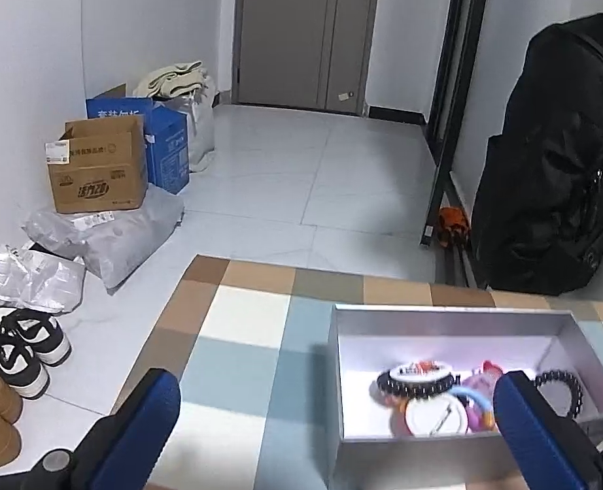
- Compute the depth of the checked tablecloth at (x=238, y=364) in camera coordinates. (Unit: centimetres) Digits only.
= 27.6
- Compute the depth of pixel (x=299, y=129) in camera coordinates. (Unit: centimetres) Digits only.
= 209.3
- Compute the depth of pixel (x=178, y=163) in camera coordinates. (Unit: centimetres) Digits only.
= 134.3
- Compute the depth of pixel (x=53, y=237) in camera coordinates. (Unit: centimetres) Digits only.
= 93.7
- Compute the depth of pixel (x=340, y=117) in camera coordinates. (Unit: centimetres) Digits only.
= 236.4
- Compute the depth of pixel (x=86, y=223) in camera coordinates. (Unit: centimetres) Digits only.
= 96.4
